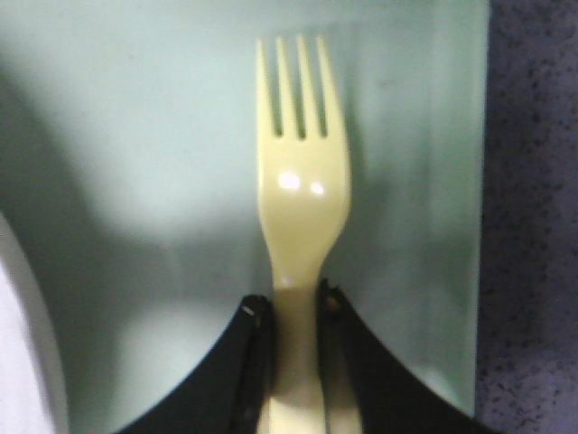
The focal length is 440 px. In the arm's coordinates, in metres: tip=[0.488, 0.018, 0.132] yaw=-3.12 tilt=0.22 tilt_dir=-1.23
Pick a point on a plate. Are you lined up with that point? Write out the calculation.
Plate: at (129, 198)
Where the gripper would land: (297, 328)
Gap right in the picture ≈ -0.045 m
Gap up in the picture ≈ 0.035 m
Picture right, in the arm's axes = (cos(yaw), sin(yaw)) = (cos(-3.12), sin(-3.12)) = (-1.000, -0.022)
Picture up, in the arm's axes = (-sin(yaw), cos(yaw)) = (0.022, -1.000)
Move = gap right * picture right + gap up * picture up = -0.045 * (-1.000, -0.022) + 0.035 * (0.022, -1.000) = (0.046, -0.034) m
Goal = tip + move = (0.488, 0.018) + (0.046, -0.034) = (0.534, -0.016) m
Distance to move = sqrt(0.046^2 + (-0.034)^2) = 0.057 m
Lined up (within 0.02 m)? 0.057 >= 0.02, so no
